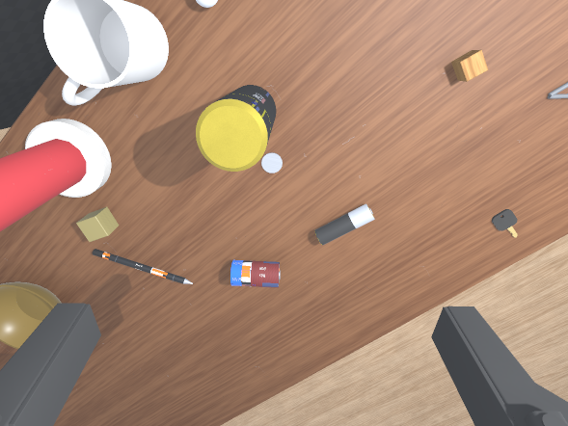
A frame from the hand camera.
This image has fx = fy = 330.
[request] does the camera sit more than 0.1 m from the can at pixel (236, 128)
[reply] Yes.
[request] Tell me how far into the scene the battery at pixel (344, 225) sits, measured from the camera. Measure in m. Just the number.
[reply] 0.391
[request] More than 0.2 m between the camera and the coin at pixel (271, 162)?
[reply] Yes.
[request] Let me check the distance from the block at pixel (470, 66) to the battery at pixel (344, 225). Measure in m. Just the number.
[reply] 0.200
